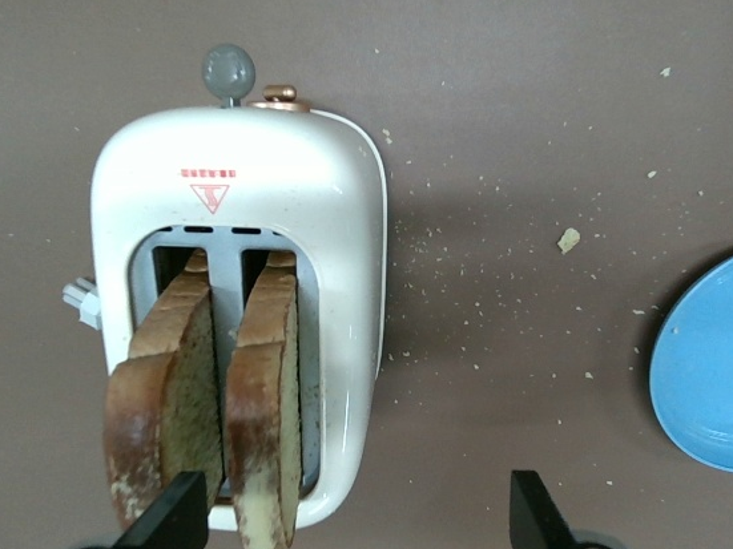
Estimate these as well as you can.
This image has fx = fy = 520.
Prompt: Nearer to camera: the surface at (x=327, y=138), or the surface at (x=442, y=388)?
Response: The surface at (x=327, y=138).

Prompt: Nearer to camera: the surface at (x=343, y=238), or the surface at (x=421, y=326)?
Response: The surface at (x=343, y=238).

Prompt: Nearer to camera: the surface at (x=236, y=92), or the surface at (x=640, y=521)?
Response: The surface at (x=236, y=92).

